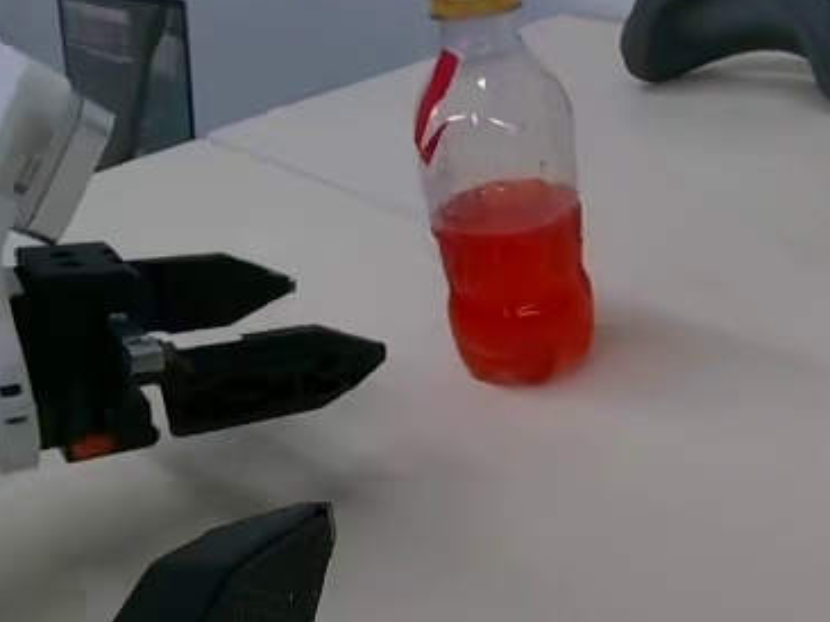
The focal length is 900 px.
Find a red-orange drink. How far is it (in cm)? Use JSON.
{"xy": [509, 234], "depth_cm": 32.5}
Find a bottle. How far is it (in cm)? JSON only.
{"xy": [495, 114], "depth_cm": 30.7}
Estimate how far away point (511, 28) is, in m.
0.30
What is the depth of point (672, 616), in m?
0.26
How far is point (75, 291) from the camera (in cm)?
25.5
